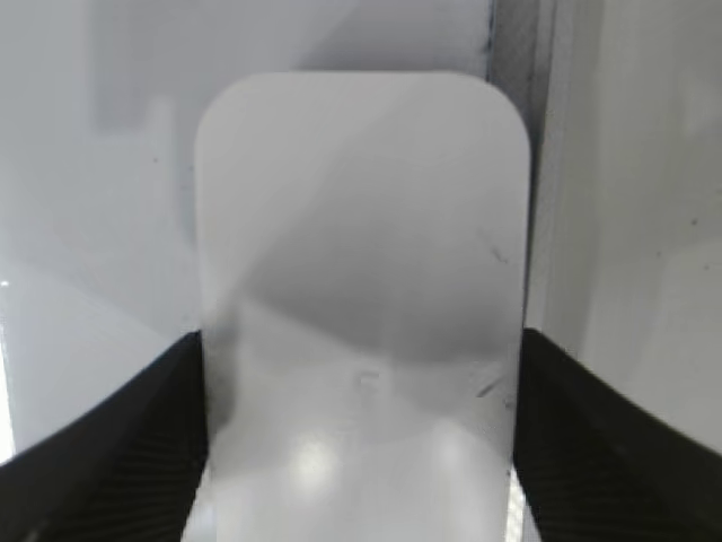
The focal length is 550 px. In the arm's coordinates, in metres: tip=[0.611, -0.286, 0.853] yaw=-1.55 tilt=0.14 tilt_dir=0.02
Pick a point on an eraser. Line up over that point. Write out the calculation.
Eraser: at (362, 305)
Where the gripper would land: (358, 366)
Offset right in the picture: about 0.001 m
Offset up in the picture: about 0.020 m
Picture right, in the arm's axes = (cos(yaw), sin(yaw)) = (cos(-1.55), sin(-1.55)) = (0.021, -1.000)
Picture up, in the arm's axes = (-sin(yaw), cos(yaw)) = (1.000, 0.021)
Move = offset right * picture right + offset up * picture up = 0.001 * (0.021, -1.000) + 0.020 * (1.000, 0.021) = (0.020, -0.001) m
Goal = tip + move = (0.611, -0.286) + (0.020, -0.001) = (0.631, -0.287) m
Length of the move = sqrt(0.020^2 + (-0.001)^2) = 0.02002 m
Lined up already (within 0.02 m)? 0.02002 >= 0.02, so no
